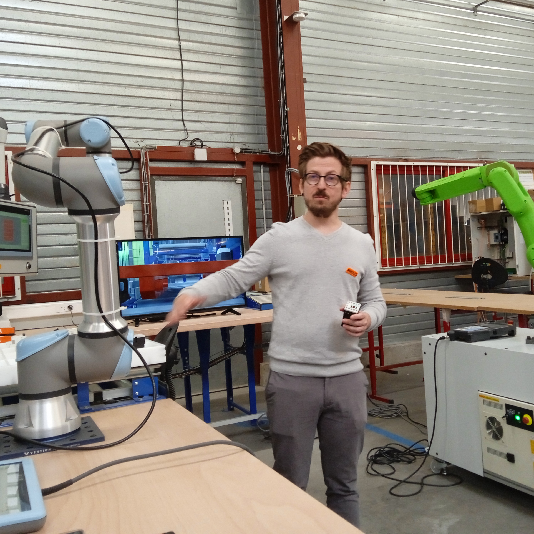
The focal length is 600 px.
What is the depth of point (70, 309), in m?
3.872
